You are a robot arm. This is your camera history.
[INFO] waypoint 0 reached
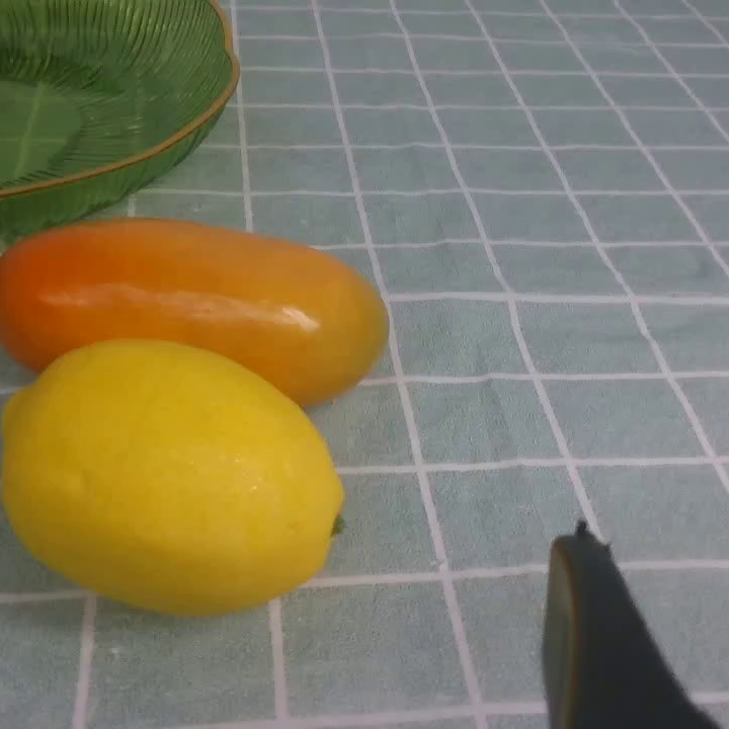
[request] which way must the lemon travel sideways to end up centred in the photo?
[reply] right
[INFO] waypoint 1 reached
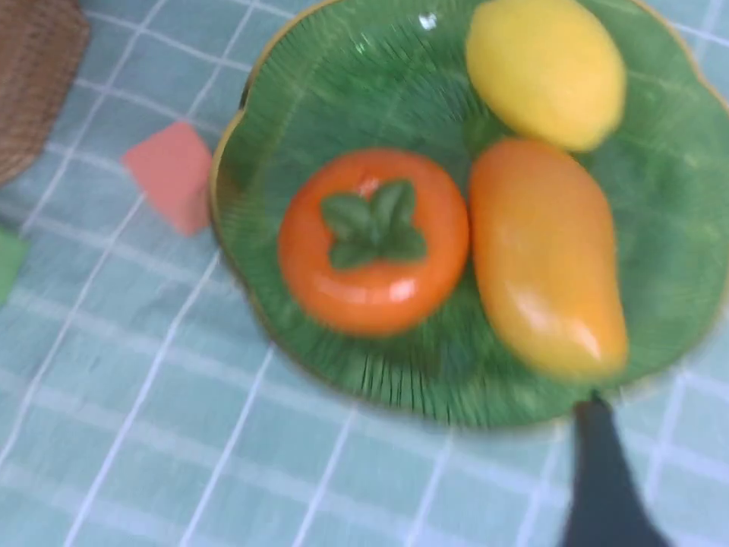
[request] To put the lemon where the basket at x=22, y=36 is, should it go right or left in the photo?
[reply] left
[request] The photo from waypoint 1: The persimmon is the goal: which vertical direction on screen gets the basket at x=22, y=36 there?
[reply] down
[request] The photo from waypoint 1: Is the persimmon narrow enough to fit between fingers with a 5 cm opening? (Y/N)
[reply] N
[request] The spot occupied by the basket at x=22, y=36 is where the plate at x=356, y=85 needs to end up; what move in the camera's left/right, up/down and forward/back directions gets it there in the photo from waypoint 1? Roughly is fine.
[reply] left by 16 cm, up by 1 cm and back by 4 cm
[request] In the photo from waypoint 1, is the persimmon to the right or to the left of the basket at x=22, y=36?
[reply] right
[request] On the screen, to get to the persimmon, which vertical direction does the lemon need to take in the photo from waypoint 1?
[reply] down
